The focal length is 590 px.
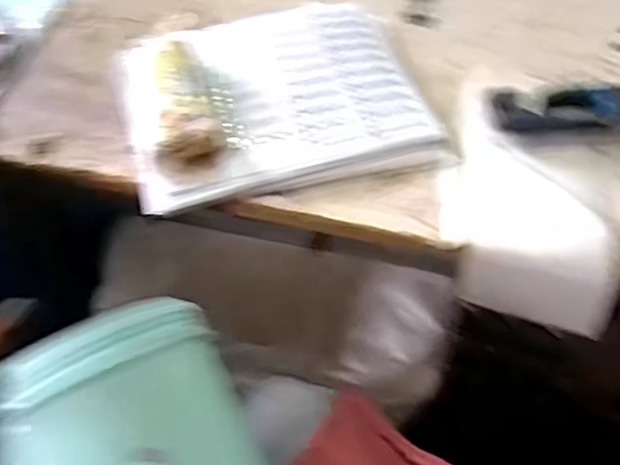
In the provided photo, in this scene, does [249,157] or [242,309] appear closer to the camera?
[249,157]

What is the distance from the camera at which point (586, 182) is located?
511mm

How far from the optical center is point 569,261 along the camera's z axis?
472mm

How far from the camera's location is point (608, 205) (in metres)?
0.50

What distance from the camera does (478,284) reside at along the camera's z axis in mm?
493

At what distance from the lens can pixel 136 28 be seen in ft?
1.96

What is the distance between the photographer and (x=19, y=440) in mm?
310

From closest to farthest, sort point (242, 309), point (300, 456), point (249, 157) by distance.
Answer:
point (300, 456) → point (249, 157) → point (242, 309)

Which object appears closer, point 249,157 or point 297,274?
point 249,157

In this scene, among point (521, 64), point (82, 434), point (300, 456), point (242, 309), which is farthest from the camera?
point (242, 309)

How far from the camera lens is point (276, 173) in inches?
19.23

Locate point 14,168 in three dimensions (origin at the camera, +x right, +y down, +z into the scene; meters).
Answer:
(-0.261, -0.057, 0.501)

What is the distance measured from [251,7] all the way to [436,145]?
0.27 metres

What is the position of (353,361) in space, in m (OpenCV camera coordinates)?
(0.042, 0.129, 0.649)

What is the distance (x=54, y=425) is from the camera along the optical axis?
31.1cm

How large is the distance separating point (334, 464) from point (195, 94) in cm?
30.8

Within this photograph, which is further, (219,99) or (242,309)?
(242,309)

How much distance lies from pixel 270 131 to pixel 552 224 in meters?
0.24

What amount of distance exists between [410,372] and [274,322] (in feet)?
0.52

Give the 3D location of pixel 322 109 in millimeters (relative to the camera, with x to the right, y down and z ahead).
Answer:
(11, -114, 531)

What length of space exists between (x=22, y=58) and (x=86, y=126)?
0.12m

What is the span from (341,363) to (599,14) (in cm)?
46.6

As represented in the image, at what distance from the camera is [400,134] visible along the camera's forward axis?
519 millimetres
